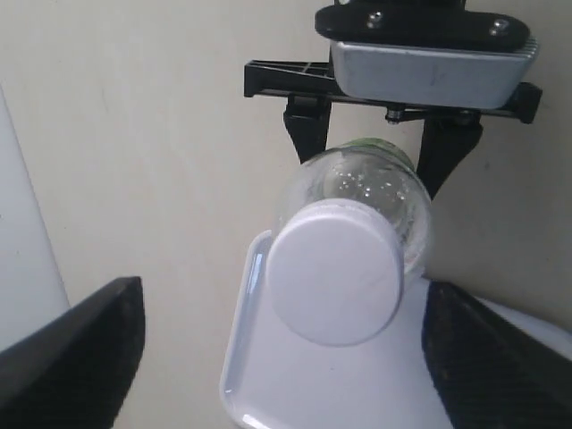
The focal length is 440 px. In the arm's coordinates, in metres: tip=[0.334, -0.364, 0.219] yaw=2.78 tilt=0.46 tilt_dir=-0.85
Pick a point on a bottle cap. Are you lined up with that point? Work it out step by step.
Bottle cap: pixel (334, 264)
Where the gripper would land: (302, 300)
Offset right in the image ≈ 0.009 m
Offset up in the image ≈ 0.012 m
Image right, in the arm's axes = (cos(yaw), sin(yaw)) = (cos(2.78), sin(2.78)) = (-0.935, 0.354)
Image up, in the arm's axes = (-sin(yaw), cos(yaw)) = (-0.354, -0.935)
Move = offset right × image right + offset up × image up = 0.009 × (-0.935, 0.354) + 0.012 × (-0.354, -0.935) = (-0.013, -0.008) m
Goal = tip + move = (0.334, -0.364) + (-0.013, -0.008) = (0.321, -0.372) m
Length of the move = √((-0.013)² + (-0.008)²) = 0.015 m
Lined up (within 0.02 m)? 0.015 < 0.02, so yes
